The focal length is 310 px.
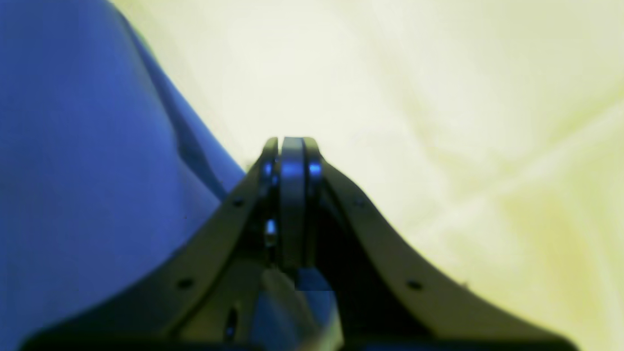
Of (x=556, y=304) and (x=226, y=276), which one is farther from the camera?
(x=556, y=304)

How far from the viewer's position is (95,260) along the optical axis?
5.48 inches

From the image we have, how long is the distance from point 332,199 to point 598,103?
175 mm

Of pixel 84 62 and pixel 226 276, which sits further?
pixel 84 62

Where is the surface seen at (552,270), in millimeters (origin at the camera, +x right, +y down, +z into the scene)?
(132, 52, 176)

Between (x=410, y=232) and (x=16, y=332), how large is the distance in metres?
0.194

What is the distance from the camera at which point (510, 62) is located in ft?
0.531

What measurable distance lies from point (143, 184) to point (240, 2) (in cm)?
9.7

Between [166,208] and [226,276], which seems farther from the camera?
[166,208]

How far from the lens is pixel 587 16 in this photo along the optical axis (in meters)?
0.167

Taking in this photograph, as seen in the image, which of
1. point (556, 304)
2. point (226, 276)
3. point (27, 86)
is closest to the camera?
point (226, 276)

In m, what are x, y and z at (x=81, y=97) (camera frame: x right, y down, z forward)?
(-0.105, -0.035, 0.133)

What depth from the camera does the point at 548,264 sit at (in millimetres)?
175

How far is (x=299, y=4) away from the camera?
145 millimetres

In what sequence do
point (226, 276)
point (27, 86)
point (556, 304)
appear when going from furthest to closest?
point (556, 304) → point (27, 86) → point (226, 276)

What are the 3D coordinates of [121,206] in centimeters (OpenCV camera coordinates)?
(-8.9, 1.5, 13.9)

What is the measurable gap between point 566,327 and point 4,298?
29.0cm

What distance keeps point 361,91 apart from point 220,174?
0.080 meters

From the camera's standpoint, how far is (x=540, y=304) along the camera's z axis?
17.7 centimetres

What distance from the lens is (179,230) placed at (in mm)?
143

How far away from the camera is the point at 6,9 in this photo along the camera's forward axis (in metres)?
0.125

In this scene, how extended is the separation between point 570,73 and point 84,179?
24.9 cm

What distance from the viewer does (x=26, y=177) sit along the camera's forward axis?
0.132 metres
